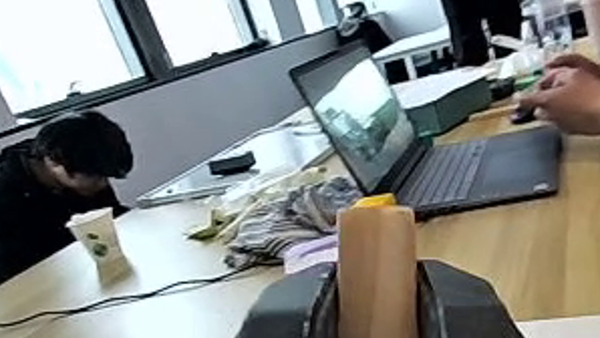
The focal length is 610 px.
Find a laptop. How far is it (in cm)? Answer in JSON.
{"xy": [433, 180], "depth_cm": 95.8}
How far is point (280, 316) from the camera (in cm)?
7.8
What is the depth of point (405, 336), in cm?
8.7
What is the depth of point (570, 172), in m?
0.852
